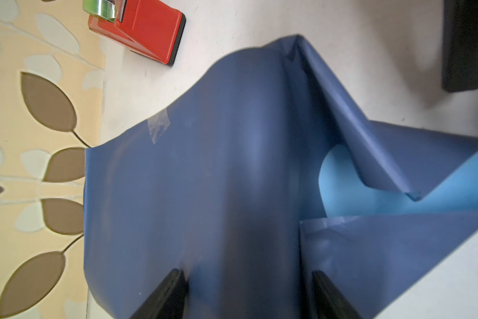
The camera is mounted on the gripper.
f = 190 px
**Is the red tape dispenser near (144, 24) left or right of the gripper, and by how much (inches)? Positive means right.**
-4.6

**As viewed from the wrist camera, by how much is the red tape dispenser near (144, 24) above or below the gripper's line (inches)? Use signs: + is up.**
+5.1

